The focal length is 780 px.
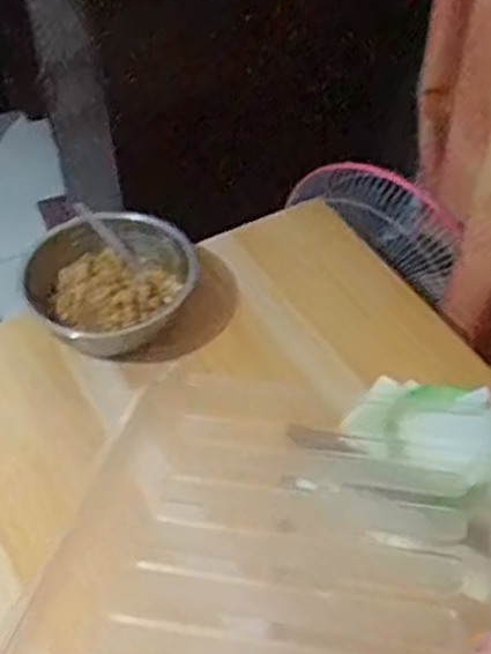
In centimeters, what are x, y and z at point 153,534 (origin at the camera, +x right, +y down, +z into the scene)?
(-7.8, 17.5, 64.3)

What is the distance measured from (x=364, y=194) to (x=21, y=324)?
0.59m

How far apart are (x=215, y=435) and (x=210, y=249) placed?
487mm

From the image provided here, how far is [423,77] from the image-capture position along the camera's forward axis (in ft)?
4.31

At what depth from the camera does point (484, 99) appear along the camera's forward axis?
1.14m

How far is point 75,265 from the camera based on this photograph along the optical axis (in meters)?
1.09

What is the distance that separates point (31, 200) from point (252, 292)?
1.25 metres

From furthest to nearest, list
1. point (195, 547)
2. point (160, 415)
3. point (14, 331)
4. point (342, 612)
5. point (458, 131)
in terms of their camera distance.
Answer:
1. point (458, 131)
2. point (14, 331)
3. point (160, 415)
4. point (195, 547)
5. point (342, 612)

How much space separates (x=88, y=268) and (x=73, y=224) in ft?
0.21

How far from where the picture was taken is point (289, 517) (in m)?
0.64

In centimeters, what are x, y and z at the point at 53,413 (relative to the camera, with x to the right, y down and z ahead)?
(-24.0, 10.9, 97.3)

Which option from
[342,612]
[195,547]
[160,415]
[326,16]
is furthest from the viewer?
[326,16]

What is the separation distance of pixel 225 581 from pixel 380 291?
613 millimetres

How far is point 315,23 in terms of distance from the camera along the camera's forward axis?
144.4 centimetres

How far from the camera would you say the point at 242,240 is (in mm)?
1172

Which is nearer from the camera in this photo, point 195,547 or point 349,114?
point 195,547

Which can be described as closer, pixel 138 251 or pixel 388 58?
pixel 138 251

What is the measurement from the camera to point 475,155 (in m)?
1.22

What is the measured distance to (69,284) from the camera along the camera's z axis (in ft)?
3.54

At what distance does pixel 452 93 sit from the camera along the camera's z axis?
1244 mm

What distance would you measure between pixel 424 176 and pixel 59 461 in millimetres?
852

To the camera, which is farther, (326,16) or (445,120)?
(326,16)

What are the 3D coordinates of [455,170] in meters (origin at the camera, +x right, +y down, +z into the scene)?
(0.344, -0.253, 1.301)
